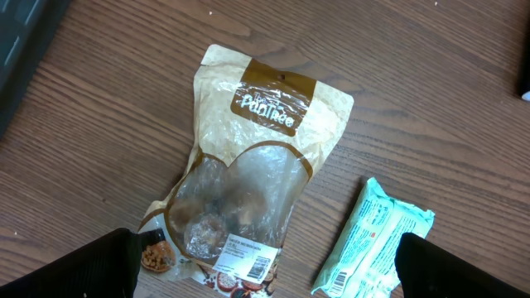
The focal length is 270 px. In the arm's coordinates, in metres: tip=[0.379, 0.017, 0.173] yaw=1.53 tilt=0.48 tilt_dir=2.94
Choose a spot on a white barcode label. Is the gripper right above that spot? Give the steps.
White barcode label: pixel (245, 259)
Going straight down, the gripper lands at: (250, 188)
Error right in the image ≈ -0.004 m
Error up in the image ≈ -0.060 m
Image right, in the arm's axes = (cos(yaw), sin(yaw)) = (cos(1.53), sin(1.53)) = (0.041, 0.999)
Image up, in the arm's axes = (-sin(yaw), cos(yaw)) = (-0.999, 0.041)
Move = error right · image right + error up · image up = -0.004 · (0.041, 0.999) + (-0.060) · (-0.999, 0.041) = (0.060, -0.006) m
Goal = tip + move = (0.379, 0.017) + (0.060, -0.006) = (0.439, 0.011) m
Length of the move = √(0.060² + (-0.006)²) = 0.060 m
Lined up (within 0.02 m)? 0.060 ≥ 0.02, so no
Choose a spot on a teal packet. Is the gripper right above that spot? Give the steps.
Teal packet: pixel (358, 276)
Going straight down, the gripper lands at: (250, 188)
Error right in the image ≈ 0.106 m
Error up in the image ≈ -0.086 m
Image right, in the arm's axes = (cos(yaw), sin(yaw)) = (cos(1.53), sin(1.53)) = (0.041, 0.999)
Image up, in the arm's axes = (-sin(yaw), cos(yaw)) = (-0.999, 0.041)
Move = error right · image right + error up · image up = 0.106 · (0.041, 0.999) + (-0.086) · (-0.999, 0.041) = (0.090, 0.102) m
Goal = tip + move = (0.379, 0.017) + (0.090, 0.102) = (0.469, 0.119) m
Length of the move = √(0.090² + 0.102²) = 0.136 m
Lined up (within 0.02 m)? 0.136 ≥ 0.02, so no
